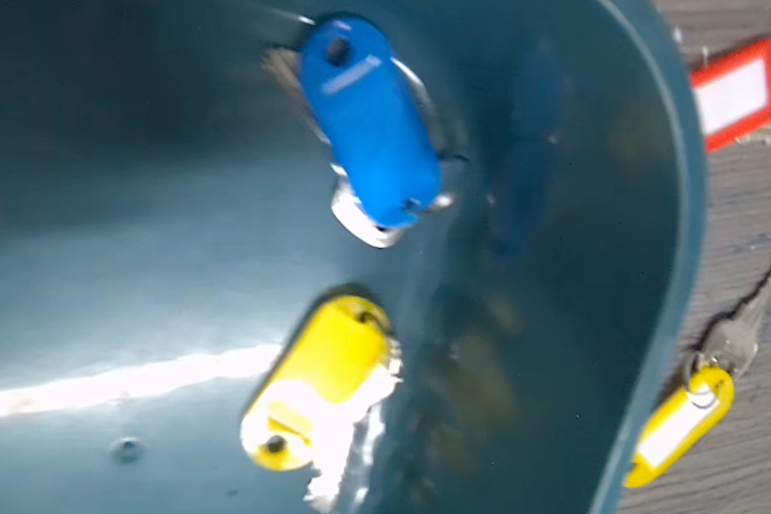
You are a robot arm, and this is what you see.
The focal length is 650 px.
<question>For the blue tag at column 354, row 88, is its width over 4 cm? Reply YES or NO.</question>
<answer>NO</answer>
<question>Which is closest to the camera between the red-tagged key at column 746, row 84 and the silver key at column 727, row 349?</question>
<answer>The red-tagged key is in front.</answer>
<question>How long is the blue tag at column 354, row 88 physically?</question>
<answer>Somewhere around 4.7 cm.</answer>
